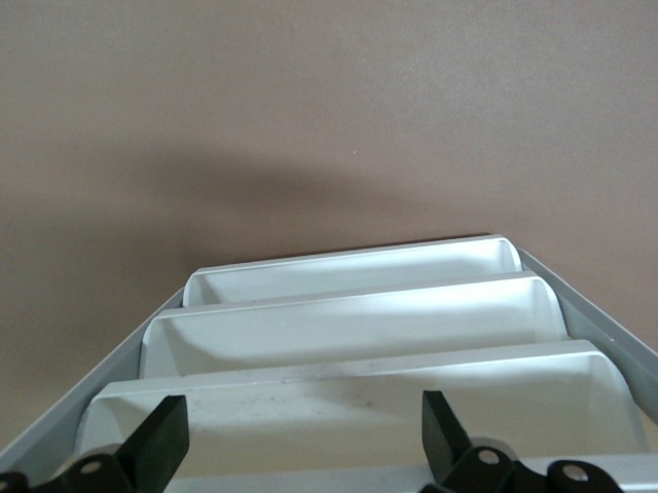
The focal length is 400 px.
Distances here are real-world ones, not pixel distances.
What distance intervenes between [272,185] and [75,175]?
16.2cm

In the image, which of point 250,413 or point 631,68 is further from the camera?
point 631,68

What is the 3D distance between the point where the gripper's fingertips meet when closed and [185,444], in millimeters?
48

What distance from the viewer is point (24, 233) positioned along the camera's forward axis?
0.340 m

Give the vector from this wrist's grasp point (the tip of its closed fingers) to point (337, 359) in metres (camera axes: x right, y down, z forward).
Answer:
(0.014, 0.010, 0.098)

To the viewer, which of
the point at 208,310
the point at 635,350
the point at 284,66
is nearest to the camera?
the point at 635,350

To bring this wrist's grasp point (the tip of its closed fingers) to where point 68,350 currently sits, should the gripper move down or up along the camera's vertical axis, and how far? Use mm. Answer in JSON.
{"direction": "down", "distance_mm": 33}

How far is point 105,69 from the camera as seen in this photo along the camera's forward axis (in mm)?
293

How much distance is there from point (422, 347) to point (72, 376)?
0.345 meters

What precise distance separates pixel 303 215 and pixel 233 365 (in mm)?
126

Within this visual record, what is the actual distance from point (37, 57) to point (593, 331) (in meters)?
0.406

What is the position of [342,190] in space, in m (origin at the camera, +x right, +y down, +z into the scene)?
(0.008, -0.047, 0.313)

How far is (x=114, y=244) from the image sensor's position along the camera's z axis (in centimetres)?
33.9

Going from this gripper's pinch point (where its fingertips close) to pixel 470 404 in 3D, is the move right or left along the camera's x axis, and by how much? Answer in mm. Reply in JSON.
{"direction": "right", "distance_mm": 75}

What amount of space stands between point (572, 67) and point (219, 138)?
0.849ft

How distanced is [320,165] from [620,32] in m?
0.223

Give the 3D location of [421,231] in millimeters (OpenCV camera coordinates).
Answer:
(71, -16, 320)

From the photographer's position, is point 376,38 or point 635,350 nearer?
point 635,350

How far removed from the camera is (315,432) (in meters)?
0.198

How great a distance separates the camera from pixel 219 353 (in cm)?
26.9

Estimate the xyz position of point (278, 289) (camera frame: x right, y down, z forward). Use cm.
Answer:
(-4.4, 3.1, 32.5)

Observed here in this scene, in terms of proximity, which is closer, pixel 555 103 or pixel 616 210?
pixel 555 103

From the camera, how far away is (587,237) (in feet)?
1.026

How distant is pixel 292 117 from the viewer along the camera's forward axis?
0.975ft

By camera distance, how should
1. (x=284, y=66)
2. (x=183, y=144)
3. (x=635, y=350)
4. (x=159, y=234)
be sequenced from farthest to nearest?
(x=159, y=234)
(x=183, y=144)
(x=284, y=66)
(x=635, y=350)

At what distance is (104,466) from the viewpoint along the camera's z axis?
103 mm

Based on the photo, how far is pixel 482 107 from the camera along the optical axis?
0.942 ft
